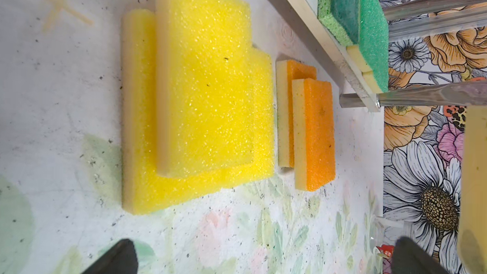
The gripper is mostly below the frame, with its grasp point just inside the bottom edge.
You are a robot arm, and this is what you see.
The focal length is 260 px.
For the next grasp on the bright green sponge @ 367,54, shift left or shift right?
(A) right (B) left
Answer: (A)
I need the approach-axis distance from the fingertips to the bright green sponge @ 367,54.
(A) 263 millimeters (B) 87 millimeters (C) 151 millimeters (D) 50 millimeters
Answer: (A)
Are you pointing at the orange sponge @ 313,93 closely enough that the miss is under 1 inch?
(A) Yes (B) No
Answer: (B)
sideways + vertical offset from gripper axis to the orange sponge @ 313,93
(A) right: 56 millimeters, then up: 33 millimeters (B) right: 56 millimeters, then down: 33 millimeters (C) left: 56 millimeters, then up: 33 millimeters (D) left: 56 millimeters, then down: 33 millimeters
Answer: (B)
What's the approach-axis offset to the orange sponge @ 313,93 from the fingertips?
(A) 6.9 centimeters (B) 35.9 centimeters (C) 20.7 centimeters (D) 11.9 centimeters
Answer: (C)
